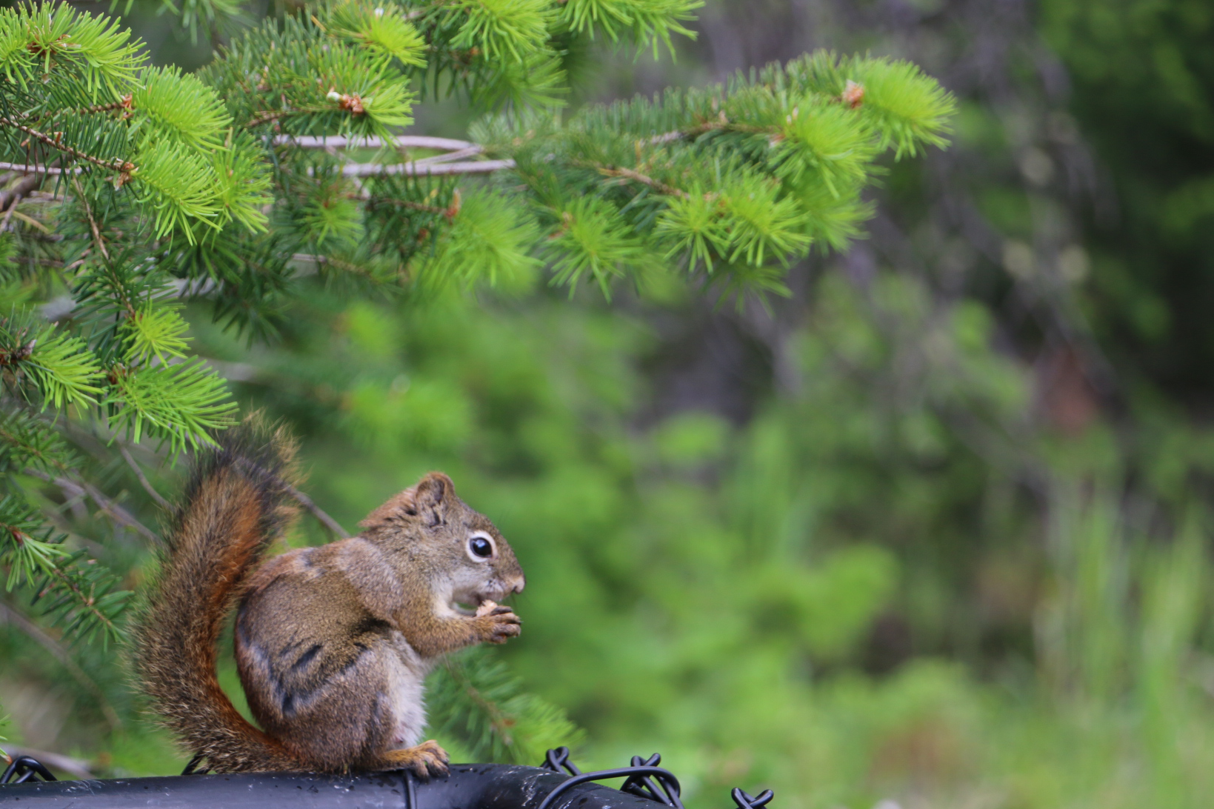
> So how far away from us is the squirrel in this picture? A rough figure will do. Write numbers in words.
five hundred thirty-six millimetres
